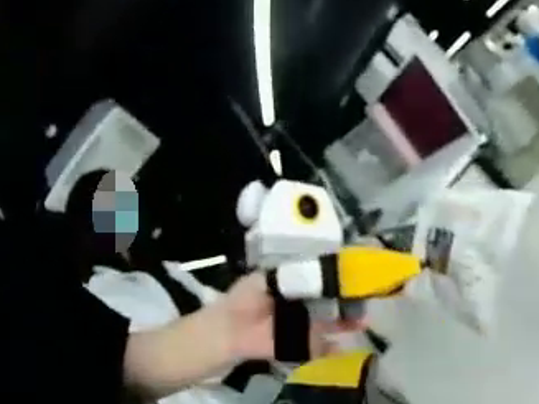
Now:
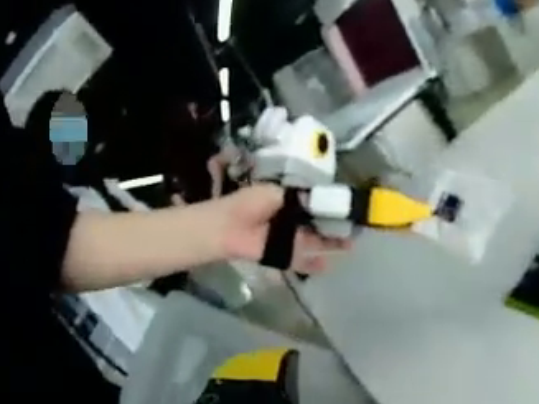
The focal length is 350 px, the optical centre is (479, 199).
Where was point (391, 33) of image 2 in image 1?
[434, 104]
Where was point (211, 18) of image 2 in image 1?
[254, 106]
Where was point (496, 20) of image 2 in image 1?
[533, 69]
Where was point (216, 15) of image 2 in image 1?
[258, 102]
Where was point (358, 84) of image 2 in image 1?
[411, 156]
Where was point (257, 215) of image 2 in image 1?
moved
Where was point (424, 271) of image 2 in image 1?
[502, 335]
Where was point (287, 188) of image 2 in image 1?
moved
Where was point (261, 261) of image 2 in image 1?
moved
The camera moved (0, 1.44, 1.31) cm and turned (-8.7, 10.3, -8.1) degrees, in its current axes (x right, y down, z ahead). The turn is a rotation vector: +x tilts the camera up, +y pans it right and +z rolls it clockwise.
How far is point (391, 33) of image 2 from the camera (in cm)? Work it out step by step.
Match in image 1: (434, 104)
Lens distortion: too large to triangulate
Estimated depth ≈ 66.6 cm
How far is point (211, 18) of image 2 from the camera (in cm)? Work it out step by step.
Match in image 1: (254, 106)
Lens distortion: too large to triangulate
Estimated depth ≈ 245.7 cm
